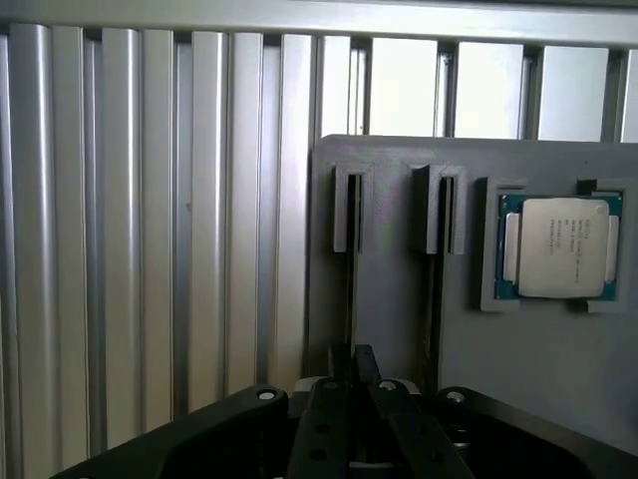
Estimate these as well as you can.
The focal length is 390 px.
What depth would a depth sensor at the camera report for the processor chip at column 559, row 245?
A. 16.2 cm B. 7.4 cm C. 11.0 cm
A.
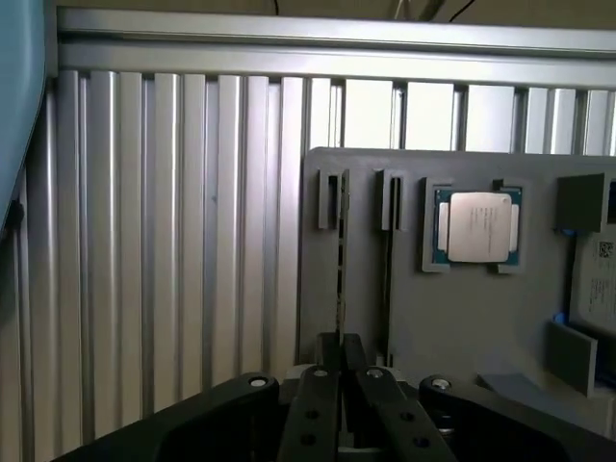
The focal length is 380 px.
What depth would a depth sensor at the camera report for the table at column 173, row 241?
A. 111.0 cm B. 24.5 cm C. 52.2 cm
B.
